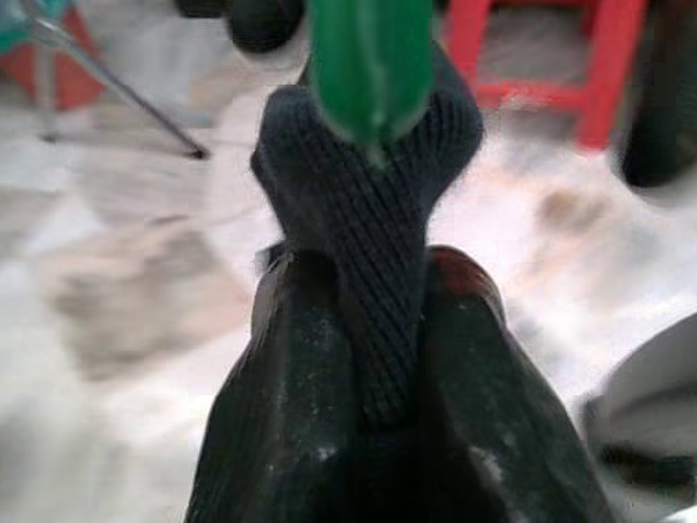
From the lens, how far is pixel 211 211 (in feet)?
3.573

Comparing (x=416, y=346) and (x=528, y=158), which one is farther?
(x=528, y=158)

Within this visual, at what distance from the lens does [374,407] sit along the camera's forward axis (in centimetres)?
6.4

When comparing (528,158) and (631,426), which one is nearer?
(631,426)

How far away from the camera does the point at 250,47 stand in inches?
4.54

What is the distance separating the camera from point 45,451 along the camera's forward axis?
874 millimetres

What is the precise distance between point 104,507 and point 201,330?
300 millimetres

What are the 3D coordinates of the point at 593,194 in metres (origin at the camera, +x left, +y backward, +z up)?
(-0.441, -1.014, 0.120)

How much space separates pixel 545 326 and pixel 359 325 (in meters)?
0.898

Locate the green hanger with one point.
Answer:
(370,18)

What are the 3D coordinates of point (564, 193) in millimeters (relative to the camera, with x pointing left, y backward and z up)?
(-392, -1023, 124)

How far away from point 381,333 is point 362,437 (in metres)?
0.012

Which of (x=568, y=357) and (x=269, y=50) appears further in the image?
(x=568, y=357)

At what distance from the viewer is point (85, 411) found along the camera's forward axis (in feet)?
2.948

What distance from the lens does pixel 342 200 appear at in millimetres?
61

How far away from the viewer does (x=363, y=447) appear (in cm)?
6.4

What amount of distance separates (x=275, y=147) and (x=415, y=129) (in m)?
0.016

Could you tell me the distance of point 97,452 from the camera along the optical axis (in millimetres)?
869
